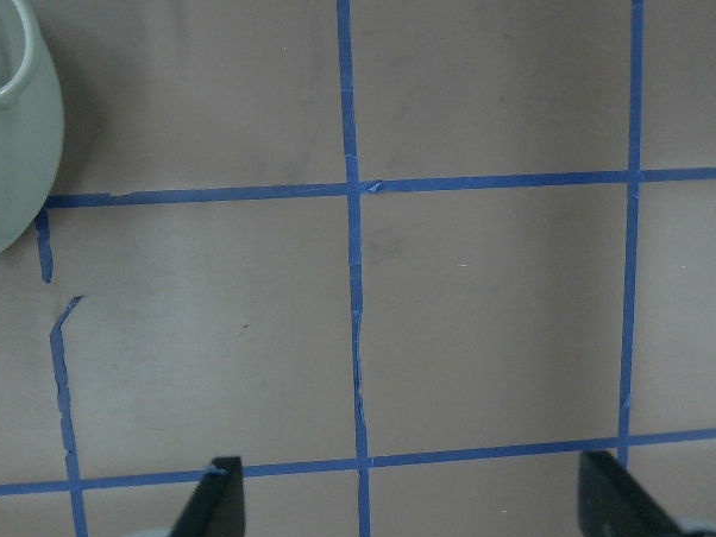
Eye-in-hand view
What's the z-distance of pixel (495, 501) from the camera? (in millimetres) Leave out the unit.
499

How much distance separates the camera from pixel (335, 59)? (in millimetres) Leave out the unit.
430

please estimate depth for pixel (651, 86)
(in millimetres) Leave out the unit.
449

